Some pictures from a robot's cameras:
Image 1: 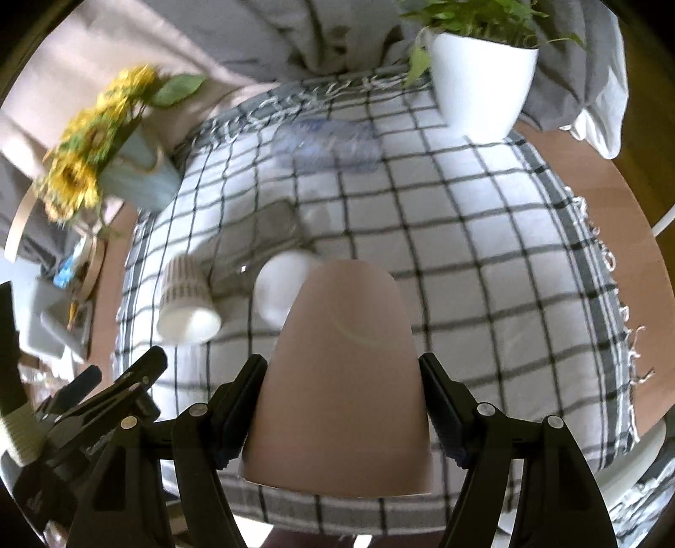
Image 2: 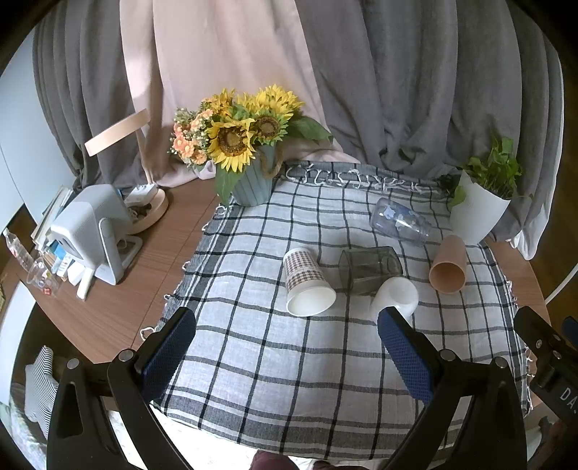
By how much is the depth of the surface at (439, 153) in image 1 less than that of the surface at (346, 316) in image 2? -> 51 mm
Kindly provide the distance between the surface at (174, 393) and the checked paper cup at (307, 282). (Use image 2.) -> 267 mm
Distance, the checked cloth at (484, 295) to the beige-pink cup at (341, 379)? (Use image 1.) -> 189 mm
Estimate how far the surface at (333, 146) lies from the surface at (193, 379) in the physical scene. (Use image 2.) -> 632 mm
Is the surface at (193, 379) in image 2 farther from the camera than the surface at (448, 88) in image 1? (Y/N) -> Y
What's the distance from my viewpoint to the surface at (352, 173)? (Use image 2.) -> 553 mm
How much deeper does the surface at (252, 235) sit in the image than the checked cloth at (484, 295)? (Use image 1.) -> 90 mm
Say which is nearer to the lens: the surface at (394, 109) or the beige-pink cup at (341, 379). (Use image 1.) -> The beige-pink cup at (341, 379)
